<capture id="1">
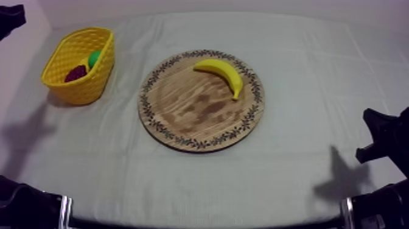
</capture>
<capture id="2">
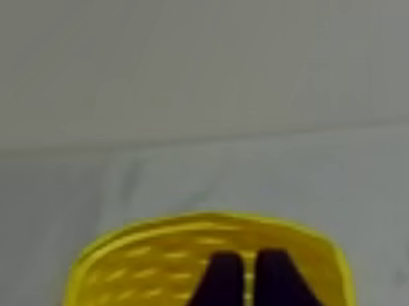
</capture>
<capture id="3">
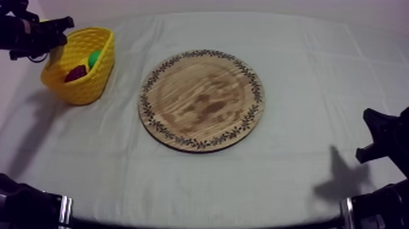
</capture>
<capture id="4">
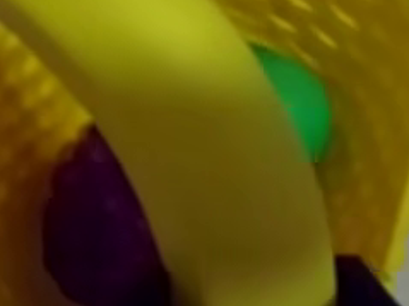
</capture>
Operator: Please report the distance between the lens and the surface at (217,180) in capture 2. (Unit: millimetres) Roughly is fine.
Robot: 669 mm
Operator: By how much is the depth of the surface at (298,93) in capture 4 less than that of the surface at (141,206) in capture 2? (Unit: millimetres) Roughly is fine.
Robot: 315 mm
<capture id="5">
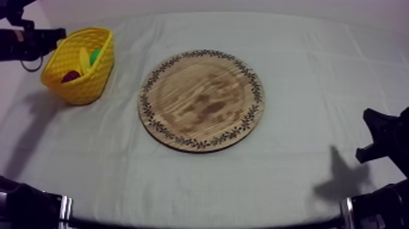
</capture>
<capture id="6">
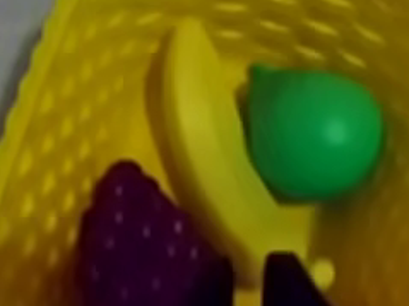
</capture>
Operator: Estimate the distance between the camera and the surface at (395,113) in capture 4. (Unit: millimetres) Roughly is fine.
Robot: 315 mm
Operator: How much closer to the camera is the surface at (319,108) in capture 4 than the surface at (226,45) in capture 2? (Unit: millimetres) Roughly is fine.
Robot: 312 mm
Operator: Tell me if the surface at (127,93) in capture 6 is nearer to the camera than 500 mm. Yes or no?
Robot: yes
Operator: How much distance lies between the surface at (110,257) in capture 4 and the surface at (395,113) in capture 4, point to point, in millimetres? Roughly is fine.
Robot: 153 mm
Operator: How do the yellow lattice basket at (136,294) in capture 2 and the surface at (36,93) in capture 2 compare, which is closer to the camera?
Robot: the yellow lattice basket at (136,294) in capture 2
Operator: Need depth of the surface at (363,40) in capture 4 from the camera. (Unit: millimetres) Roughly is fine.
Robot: 339 mm
